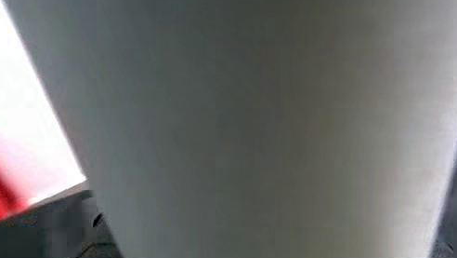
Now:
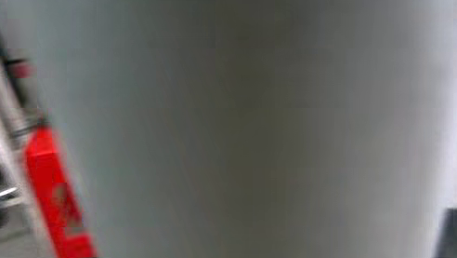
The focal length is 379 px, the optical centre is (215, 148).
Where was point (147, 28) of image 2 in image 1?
out of view
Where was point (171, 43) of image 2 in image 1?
out of view
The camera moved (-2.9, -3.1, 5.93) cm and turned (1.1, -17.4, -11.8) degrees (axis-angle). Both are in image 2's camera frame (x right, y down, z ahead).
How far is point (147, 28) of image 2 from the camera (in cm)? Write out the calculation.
Same point in image 1: out of view, so can't triangulate
Depth ≈ 4.0 cm
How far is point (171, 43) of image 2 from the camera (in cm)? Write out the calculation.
Same point in image 1: out of view, so can't triangulate
Depth ≈ 4.1 cm
